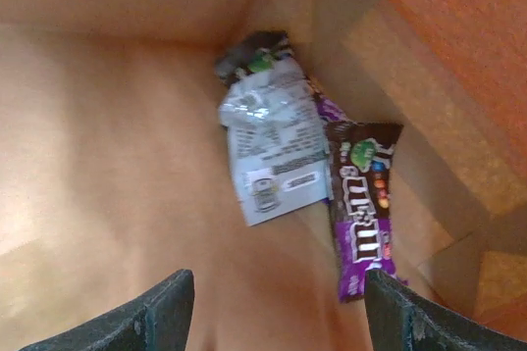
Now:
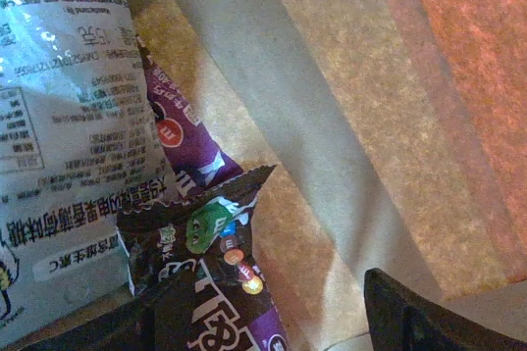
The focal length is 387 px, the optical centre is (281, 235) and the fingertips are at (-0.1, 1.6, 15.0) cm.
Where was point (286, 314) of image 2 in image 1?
[395, 230]
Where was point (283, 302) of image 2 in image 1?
[395, 224]
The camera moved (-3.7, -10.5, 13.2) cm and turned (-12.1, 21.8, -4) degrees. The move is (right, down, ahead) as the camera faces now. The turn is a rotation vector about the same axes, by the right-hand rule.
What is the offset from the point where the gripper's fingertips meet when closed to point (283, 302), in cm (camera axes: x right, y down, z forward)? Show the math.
Match in image 1: (395, 224)
Lens distortion: small
Corrected for the turn = (395, 224) rotated by (12.1, -21.8, 4) degrees = (248, 144)
Shift in y = 144 - 302 = -158 px
Pixels from centre = 144 - 235 = -91 px
Depth = (focal length × move down - pixels from centre × move ahead) / shift = (387 × (-10.5) - (-91) × 13.2) / (-158) = (-4063.5 - (-1201.2)) / (-158) = -2862.3 / (-158) = 18.1 cm
Right of the camera = (x - centre x) × depth / focal length = (283 - 281) × 18.1 / 387 = 0.1 cm
Down from the camera = (y - centre y) × depth / focal length = (302 - 235) × 18.1 / 387 = 3.1 cm
From the fingertips = (right, down, depth) - fingertips = (0.1, 3.1, 18.1) - (-0.1, 1.6, 15.0) = (0.2, 1.5, 3.1) cm
Would the fingertips close on that exact spot? no
